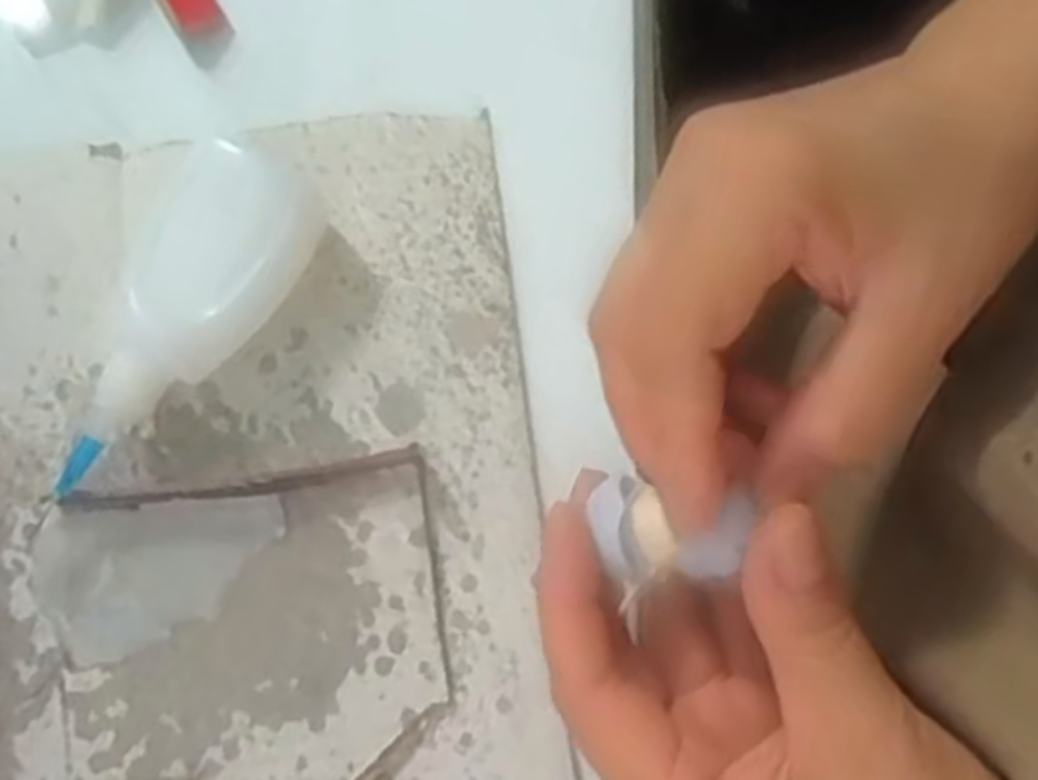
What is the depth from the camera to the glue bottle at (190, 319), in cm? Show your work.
Edges: (271, 153), (64, 496)
Actual size parallel to the image plane: about 10.9 cm
Size in pixels = sqrt((271 - 64)^2 + (496 - 153)^2) = 401 px
Focal length: about 1090 px
Distance = focal length * actual size / size in pixels = 1090 * 10.9 / 401 = 29.6 cm
